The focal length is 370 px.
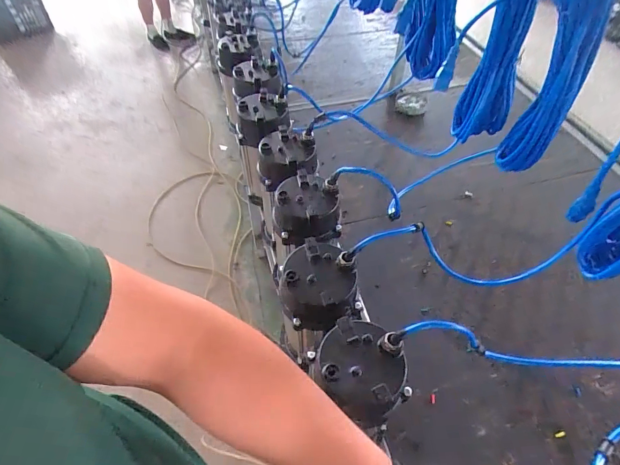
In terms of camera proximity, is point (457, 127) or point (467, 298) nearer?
point (457, 127)

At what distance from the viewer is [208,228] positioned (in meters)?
1.969

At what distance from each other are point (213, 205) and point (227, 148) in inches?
19.21

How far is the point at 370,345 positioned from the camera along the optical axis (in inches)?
18.89

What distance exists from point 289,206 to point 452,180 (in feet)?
1.858

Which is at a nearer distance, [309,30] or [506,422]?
[506,422]

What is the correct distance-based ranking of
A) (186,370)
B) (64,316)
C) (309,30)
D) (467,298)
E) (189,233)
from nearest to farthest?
1. (64,316)
2. (186,370)
3. (467,298)
4. (309,30)
5. (189,233)

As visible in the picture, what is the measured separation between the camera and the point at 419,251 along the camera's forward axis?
847 millimetres

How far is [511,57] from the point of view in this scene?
1.783 feet

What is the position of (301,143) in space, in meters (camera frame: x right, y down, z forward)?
(-0.017, -0.181, 0.743)

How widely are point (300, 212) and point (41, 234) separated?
400 millimetres

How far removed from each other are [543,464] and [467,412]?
0.134m

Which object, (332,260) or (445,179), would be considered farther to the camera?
(445,179)

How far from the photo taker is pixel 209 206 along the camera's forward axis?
1999mm

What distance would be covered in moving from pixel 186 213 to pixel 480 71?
175.6 cm

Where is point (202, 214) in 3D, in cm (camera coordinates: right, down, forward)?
(-58.8, -9.6, 201.0)

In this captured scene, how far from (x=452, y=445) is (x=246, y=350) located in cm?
51.8

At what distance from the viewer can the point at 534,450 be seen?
24.74 inches

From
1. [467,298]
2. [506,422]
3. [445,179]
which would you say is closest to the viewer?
[506,422]

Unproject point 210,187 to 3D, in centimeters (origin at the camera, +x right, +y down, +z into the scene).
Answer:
(-56.1, -25.2, 207.0)

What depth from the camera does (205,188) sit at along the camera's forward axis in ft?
6.679

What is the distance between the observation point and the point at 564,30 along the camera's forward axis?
0.439m

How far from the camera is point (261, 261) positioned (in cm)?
180.8
